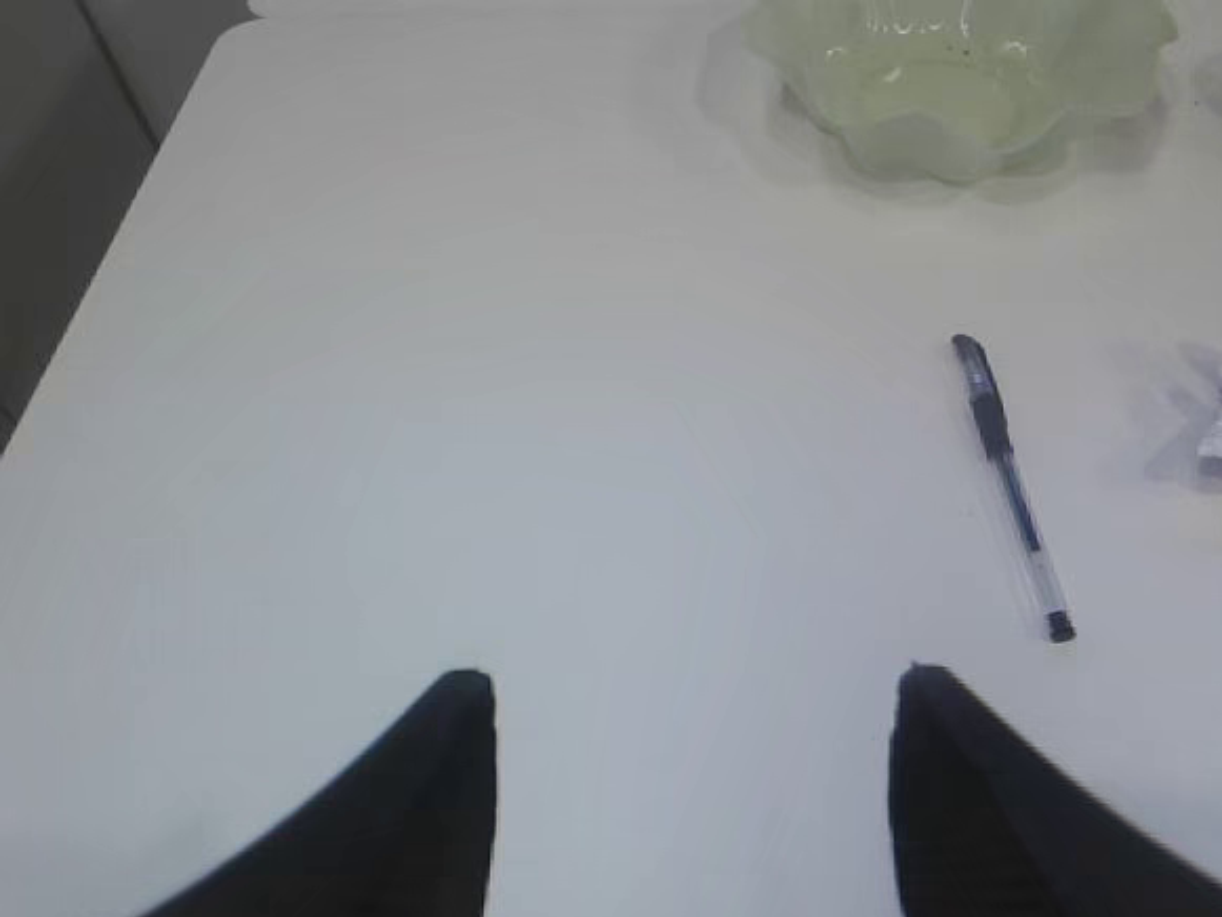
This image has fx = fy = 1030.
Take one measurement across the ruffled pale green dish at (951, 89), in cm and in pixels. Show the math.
Actual size ~ 17.8 cm
Edge pixels: (793, 91), (1155, 91)
Size in pixels = 1155 - 793 = 362 px
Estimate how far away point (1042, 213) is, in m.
0.528
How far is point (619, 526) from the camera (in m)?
0.417
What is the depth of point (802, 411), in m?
0.452
